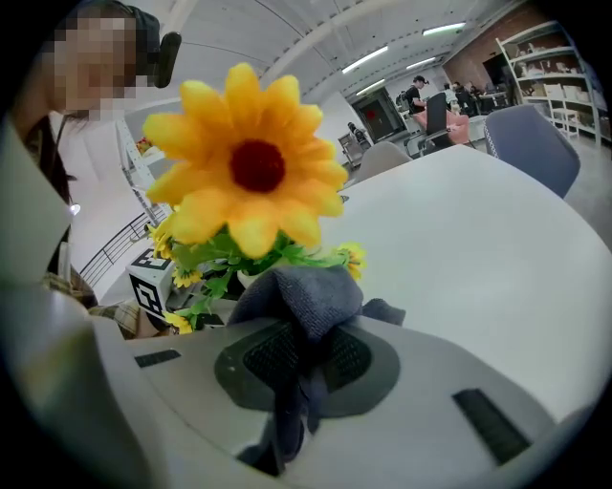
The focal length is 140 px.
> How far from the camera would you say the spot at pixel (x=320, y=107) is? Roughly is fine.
approx. 398 cm
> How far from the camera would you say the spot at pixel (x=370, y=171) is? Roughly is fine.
approx. 93 cm
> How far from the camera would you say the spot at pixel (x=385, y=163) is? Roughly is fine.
approx. 84 cm
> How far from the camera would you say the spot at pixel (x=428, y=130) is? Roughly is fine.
approx. 108 cm
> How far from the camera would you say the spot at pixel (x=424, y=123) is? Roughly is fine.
approx. 158 cm
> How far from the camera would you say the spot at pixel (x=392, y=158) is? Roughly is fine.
approx. 80 cm
